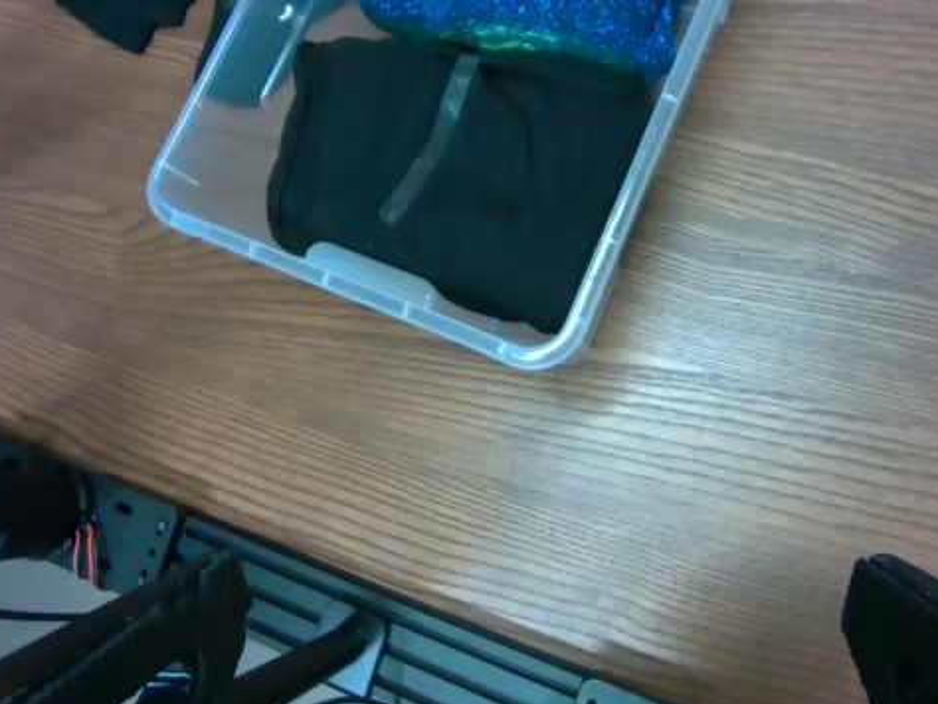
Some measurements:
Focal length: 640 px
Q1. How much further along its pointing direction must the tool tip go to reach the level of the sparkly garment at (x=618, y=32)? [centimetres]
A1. 36.1

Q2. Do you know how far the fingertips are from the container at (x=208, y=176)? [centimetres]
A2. 39.7

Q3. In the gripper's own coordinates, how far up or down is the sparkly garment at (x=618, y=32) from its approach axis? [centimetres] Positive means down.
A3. -8.7

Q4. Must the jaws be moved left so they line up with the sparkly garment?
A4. no

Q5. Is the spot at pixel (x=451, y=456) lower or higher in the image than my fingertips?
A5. higher

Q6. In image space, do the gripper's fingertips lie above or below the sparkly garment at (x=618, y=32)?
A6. below

